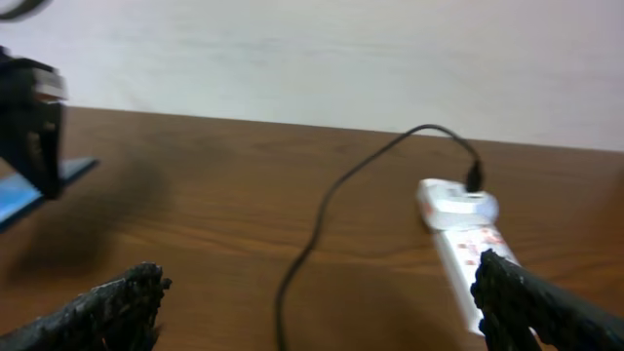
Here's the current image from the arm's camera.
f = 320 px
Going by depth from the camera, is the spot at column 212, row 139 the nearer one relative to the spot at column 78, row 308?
nope
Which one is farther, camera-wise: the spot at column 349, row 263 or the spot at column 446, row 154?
the spot at column 446, row 154
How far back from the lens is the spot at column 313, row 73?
approximately 22.6in
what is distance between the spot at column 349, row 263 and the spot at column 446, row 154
approximately 12.5in
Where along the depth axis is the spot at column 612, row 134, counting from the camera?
approximately 23.1in
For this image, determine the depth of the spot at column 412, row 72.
approximately 22.1in
